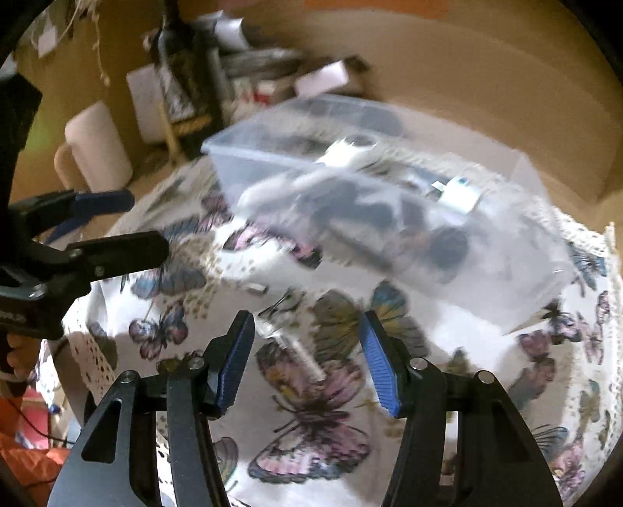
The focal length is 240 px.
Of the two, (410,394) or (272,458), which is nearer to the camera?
(410,394)

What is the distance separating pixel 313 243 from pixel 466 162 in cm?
21.7

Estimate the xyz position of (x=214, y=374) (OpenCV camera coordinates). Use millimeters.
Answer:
(-30, 39, 69)

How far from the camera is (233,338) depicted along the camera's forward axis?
89 millimetres

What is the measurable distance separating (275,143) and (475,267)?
219 mm

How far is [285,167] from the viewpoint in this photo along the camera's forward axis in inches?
5.12

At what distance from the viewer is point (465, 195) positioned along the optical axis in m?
0.157

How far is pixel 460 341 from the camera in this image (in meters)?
0.127

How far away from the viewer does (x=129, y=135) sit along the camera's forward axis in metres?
0.297

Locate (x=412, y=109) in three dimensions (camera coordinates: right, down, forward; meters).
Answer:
(0.155, -0.215, 0.274)

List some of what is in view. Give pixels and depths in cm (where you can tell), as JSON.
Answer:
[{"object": "clear plastic box", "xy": [389, 218]}, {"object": "white mug", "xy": [97, 148]}, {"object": "metal key", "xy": [306, 359], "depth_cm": 13.1}, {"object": "white plug adapter", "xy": [457, 197], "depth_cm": 16.2}]

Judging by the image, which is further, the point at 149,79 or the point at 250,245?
the point at 149,79

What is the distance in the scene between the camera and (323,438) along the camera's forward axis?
0.333 ft

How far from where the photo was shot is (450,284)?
0.129 metres

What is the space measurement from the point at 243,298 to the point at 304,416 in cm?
8.6

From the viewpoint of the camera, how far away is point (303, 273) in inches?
6.59

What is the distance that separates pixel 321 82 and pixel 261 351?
11.95 inches

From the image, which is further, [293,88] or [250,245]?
[293,88]
